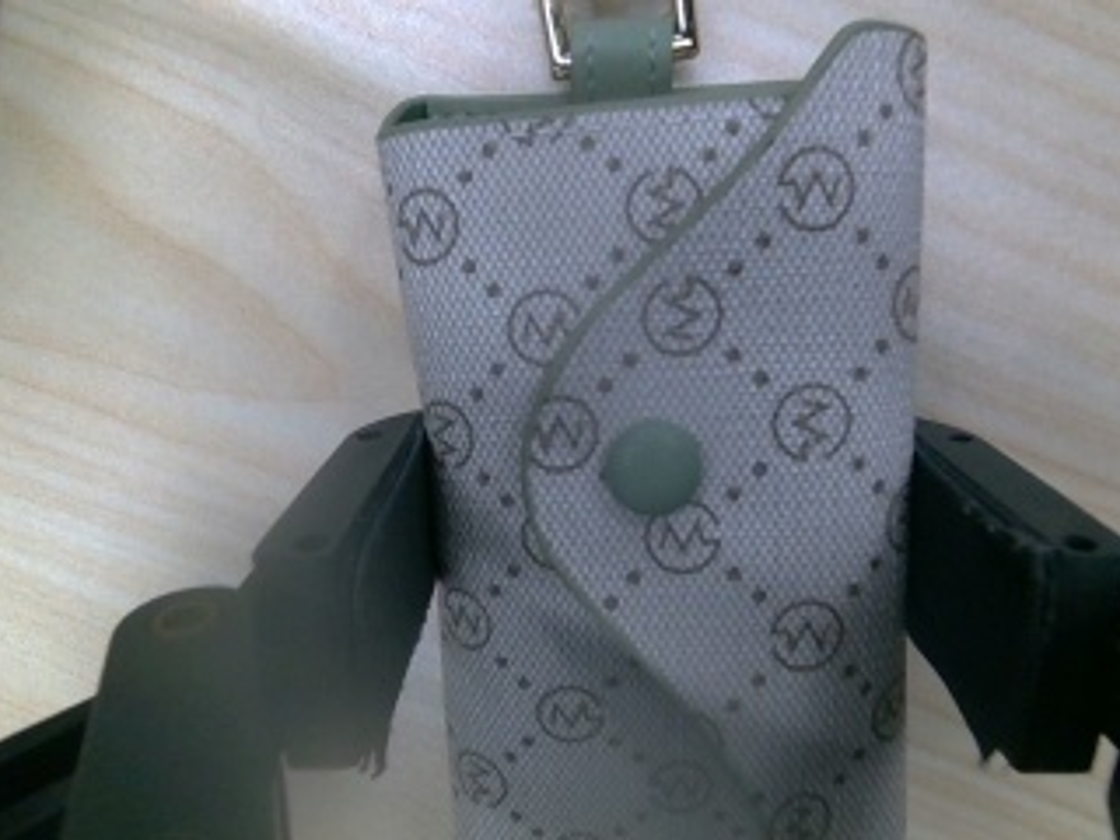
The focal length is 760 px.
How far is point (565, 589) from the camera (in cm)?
7.8
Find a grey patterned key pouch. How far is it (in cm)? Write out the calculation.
Location: (656, 236)
Endpoints: (428, 432), (911, 432)
Apparent size = 911 - 428 = 483 px
Physical size ≈ 4.8 cm
Depth = focal length · physical size / apparent size = 760 · 4.8 / 483 = 7.6 cm
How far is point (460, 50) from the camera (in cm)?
9.9
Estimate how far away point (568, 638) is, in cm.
7.9
